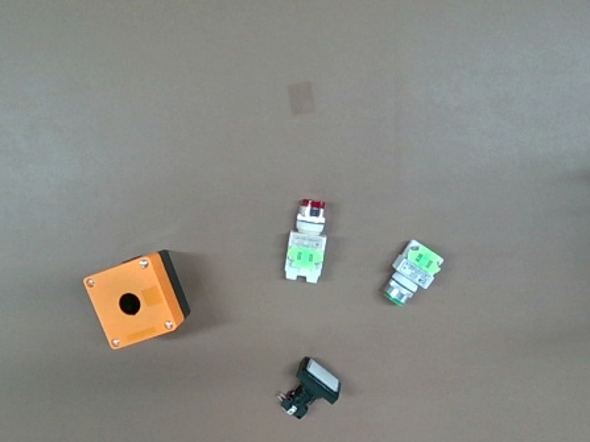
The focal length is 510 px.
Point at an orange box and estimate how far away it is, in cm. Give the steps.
Position in the image: (137, 297)
Opposite edges: (97, 316), (180, 284)
Size in pixels = √((180 − 97)² + (316 − 284)²) = 89 px
Physical size ≈ 8.7 cm
Depth = focal length × physical size ÷ size in pixels = 510 × 8.7 ÷ 89 = 49.9 cm
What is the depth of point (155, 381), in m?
0.576
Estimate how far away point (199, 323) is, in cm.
55.9
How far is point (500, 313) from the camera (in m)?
0.537
